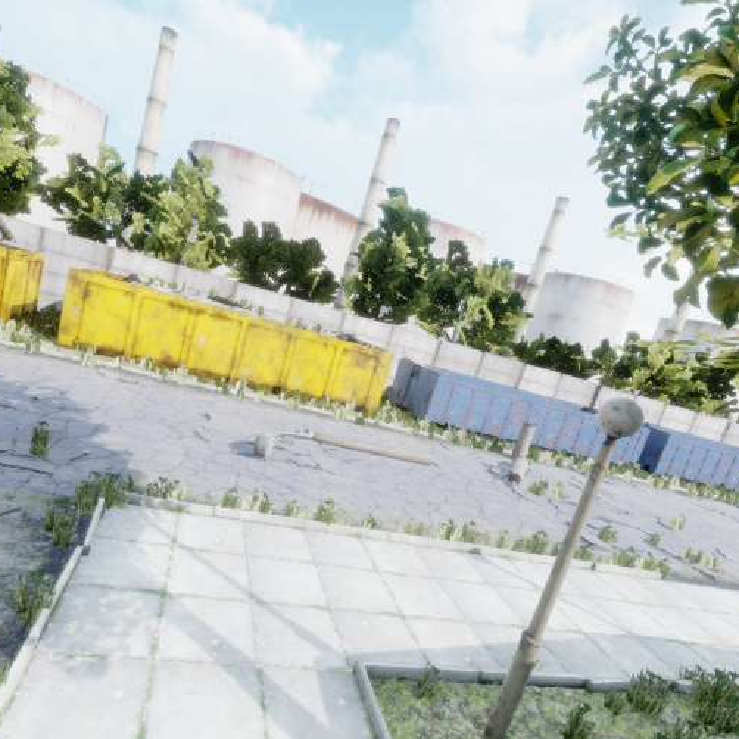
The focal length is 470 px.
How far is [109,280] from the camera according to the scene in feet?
50.1

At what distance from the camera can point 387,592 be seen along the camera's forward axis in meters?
6.45

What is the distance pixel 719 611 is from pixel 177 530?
10.3 meters

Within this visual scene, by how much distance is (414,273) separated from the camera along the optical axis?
27696 millimetres

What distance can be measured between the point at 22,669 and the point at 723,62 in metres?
5.71

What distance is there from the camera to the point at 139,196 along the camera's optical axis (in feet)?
83.5

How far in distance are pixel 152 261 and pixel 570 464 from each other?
20.9 metres

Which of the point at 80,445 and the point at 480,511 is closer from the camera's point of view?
the point at 80,445

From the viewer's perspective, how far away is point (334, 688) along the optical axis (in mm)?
4434

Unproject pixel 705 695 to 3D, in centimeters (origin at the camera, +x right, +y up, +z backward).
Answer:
(440, -431, -629)

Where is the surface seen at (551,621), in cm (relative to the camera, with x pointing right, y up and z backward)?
(270, -380, -704)

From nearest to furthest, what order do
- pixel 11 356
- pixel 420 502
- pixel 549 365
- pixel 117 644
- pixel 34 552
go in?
pixel 117 644 < pixel 34 552 < pixel 420 502 < pixel 11 356 < pixel 549 365

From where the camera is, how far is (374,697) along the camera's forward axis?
431cm

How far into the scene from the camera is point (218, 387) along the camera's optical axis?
50.8ft

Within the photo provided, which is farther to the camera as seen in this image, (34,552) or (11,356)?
(11,356)

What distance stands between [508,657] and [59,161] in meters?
57.2

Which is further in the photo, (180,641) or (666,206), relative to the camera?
(180,641)

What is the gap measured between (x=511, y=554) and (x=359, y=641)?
15.1 feet

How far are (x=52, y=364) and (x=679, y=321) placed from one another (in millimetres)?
79592

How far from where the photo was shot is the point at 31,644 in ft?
12.0

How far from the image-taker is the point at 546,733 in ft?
15.6

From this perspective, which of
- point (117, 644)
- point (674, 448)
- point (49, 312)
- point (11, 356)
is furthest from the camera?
point (674, 448)

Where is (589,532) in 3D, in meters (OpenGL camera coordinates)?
(5.50, -4.14, -12.10)
